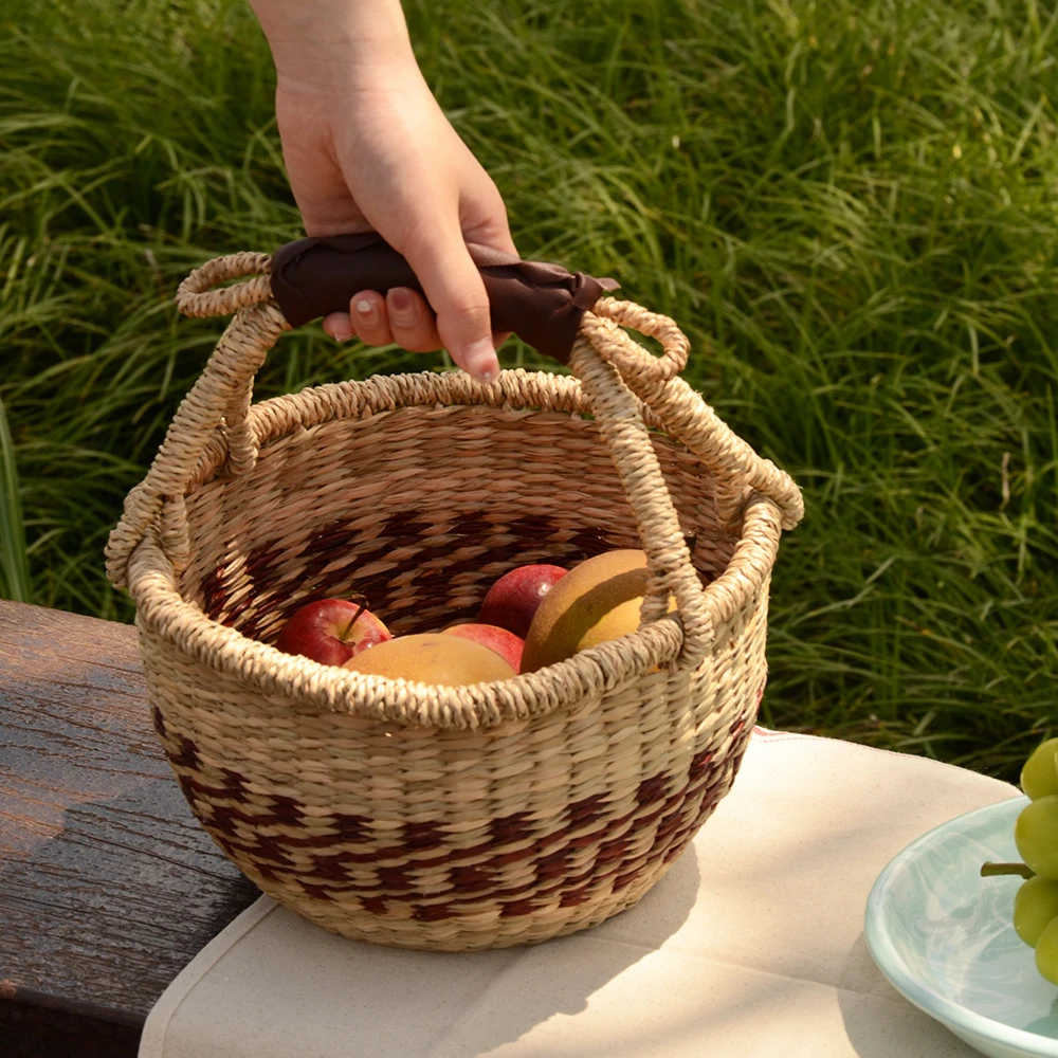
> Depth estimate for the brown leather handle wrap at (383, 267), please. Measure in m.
0.965 metres
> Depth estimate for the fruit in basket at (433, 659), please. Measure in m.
0.985 metres
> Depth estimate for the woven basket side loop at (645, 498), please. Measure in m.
0.941 metres
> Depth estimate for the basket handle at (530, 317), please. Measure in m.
0.957 metres
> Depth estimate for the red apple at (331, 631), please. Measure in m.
1.137 metres
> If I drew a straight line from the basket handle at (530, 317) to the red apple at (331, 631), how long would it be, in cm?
26.0 centimetres
